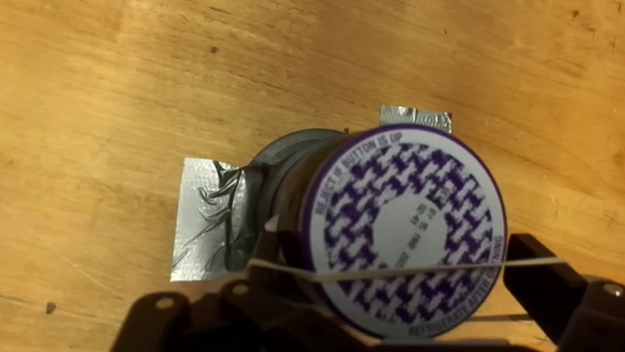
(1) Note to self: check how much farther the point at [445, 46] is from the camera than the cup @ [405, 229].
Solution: Around 6.1 inches deeper.
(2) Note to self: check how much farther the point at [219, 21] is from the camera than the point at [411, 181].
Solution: Around 5.0 inches deeper.
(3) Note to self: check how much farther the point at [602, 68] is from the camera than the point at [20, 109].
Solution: Around 2.7 inches deeper.
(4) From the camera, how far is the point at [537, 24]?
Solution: The depth is 11.5 inches.
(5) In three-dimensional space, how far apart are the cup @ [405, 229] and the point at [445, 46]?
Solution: Best guess: 7.7 inches.
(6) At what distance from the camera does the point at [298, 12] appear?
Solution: The camera is 10.3 inches from the point at [298, 12].
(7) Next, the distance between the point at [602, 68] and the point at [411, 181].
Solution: roughly 10.2 inches
